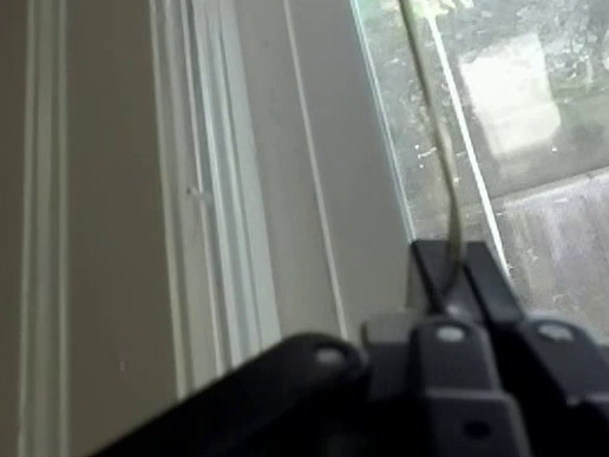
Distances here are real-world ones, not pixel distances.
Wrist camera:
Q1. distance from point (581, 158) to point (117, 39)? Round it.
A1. 8 inches

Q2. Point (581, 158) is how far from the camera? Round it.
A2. 15 inches

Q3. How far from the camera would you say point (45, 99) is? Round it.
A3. 15 inches

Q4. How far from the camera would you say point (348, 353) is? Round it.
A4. 5 inches

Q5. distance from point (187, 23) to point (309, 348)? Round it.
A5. 12 inches

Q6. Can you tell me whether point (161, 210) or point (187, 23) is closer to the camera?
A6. point (161, 210)

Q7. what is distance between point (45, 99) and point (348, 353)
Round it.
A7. 11 inches

